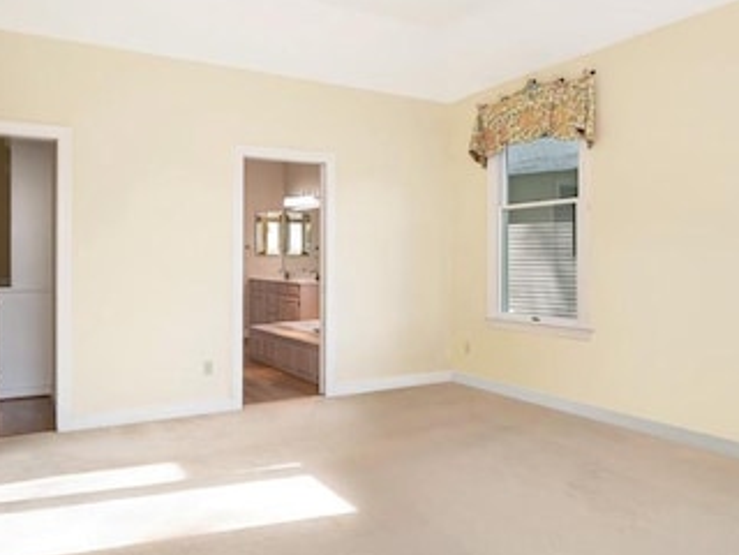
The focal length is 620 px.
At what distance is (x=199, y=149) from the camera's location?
4.68 metres

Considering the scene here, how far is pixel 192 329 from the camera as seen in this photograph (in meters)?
4.67

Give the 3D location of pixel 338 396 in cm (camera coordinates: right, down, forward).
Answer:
(-28, 103, 530)

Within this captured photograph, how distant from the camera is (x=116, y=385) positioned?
14.3ft

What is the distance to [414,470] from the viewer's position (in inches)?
137

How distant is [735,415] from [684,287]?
828mm

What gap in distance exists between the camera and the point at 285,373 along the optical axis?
6.46 metres

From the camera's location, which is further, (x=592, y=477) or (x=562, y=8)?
(x=562, y=8)

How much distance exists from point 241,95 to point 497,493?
349 centimetres

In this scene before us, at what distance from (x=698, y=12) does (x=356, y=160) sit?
274 cm

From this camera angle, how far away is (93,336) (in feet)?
14.1

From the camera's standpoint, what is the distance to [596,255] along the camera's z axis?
4.60 meters

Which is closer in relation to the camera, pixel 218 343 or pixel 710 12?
pixel 710 12

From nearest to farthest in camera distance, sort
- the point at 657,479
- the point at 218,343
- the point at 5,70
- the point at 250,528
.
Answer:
the point at 250,528 < the point at 657,479 < the point at 5,70 < the point at 218,343

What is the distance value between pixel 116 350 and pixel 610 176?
376 centimetres

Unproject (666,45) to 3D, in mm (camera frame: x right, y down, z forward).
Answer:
(1927, -1510, 4089)

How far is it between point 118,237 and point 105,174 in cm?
45

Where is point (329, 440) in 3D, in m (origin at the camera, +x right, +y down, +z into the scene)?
(-0.27, 1.07, 4.01)

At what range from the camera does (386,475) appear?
11.1 feet

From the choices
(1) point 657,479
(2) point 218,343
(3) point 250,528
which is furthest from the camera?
(2) point 218,343

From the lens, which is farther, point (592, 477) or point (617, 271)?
point (617, 271)

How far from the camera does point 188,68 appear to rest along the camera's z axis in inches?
182

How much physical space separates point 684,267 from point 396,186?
101 inches
